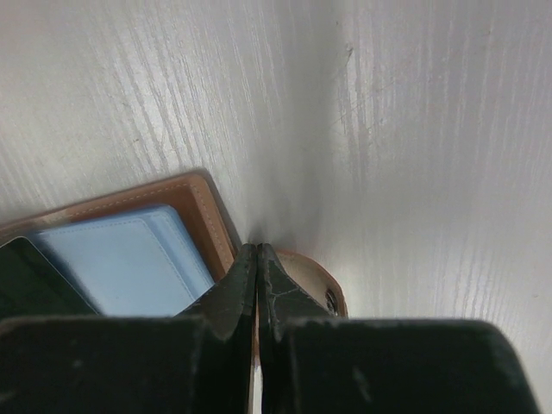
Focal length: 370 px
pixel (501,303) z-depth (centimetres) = 16.4
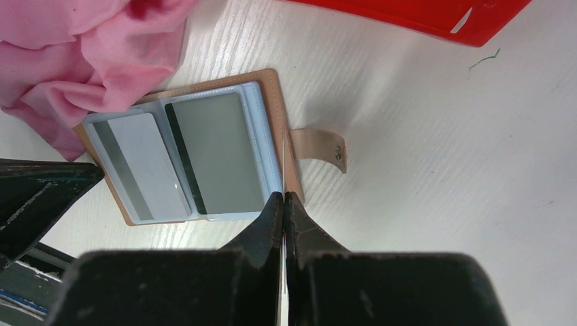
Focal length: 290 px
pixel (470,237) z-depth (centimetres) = 20.8
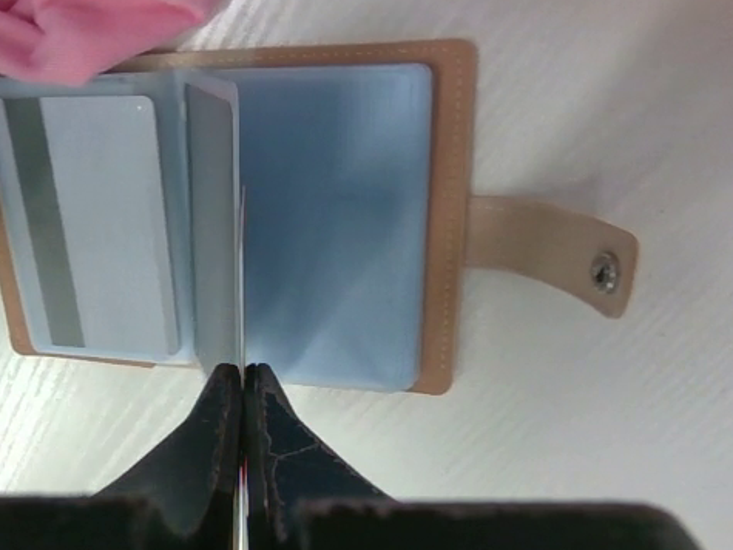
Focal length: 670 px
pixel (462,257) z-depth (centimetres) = 20.2
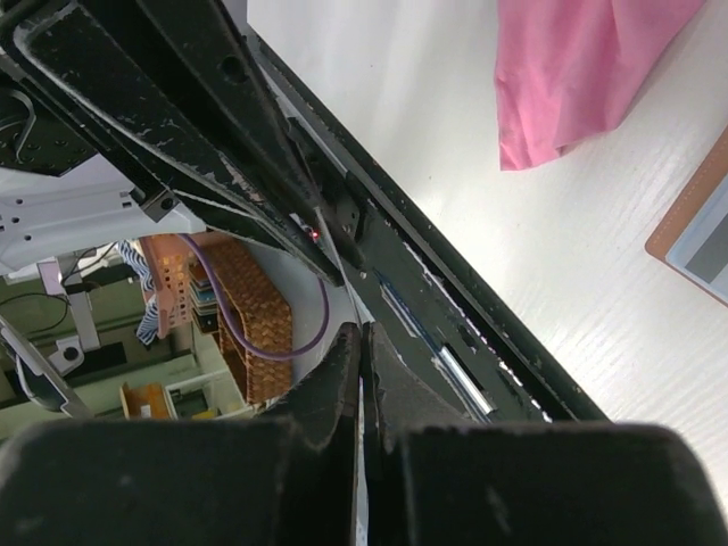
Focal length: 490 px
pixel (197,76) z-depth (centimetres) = 15.8
